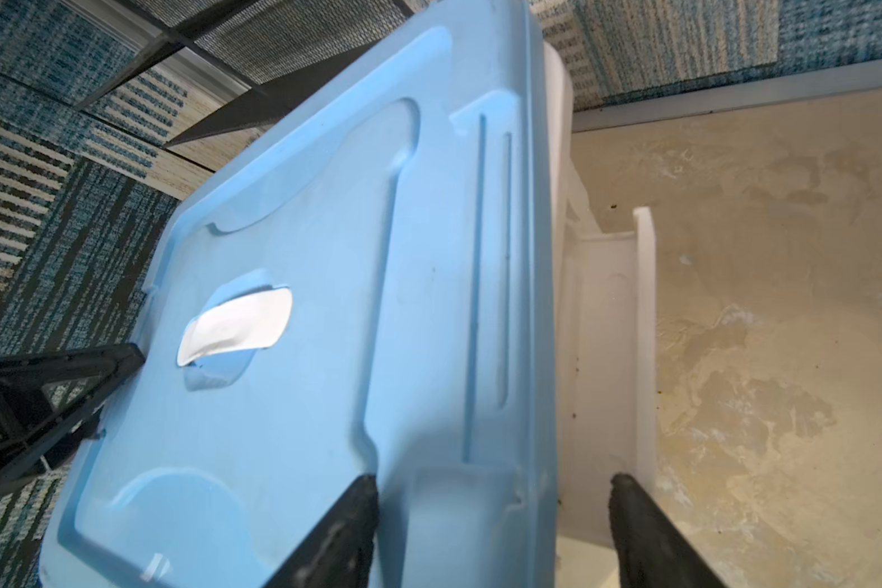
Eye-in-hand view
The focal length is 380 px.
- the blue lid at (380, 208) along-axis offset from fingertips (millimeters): 74
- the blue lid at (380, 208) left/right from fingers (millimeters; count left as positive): 40
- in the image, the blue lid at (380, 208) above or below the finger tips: above
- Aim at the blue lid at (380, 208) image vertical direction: up
